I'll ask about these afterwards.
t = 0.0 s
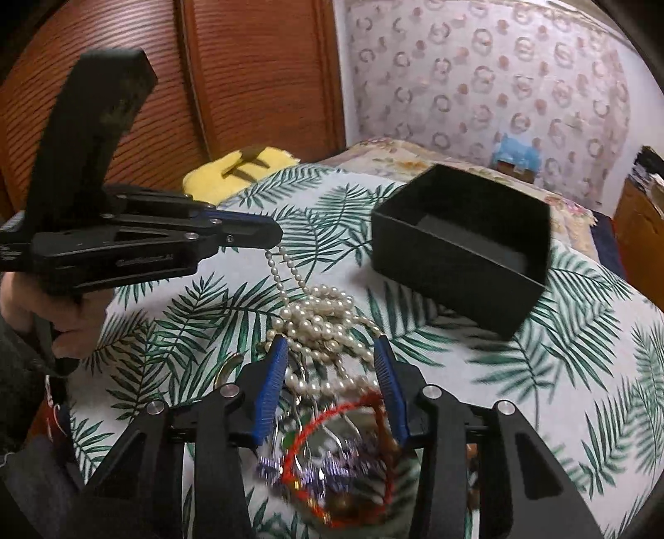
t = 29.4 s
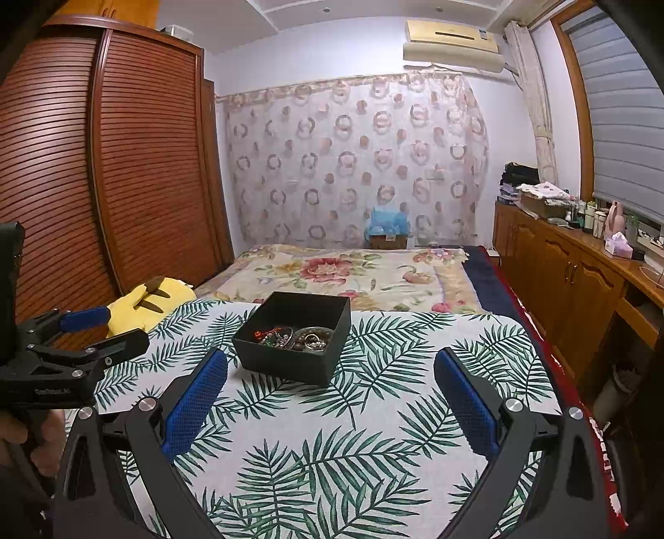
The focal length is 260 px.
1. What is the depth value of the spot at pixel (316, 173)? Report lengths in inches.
about 80 in
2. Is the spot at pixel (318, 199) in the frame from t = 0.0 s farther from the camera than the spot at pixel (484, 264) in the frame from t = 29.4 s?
no
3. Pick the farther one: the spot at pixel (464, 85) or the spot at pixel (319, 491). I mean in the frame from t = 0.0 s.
the spot at pixel (464, 85)
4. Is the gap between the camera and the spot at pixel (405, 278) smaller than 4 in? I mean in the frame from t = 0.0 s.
no
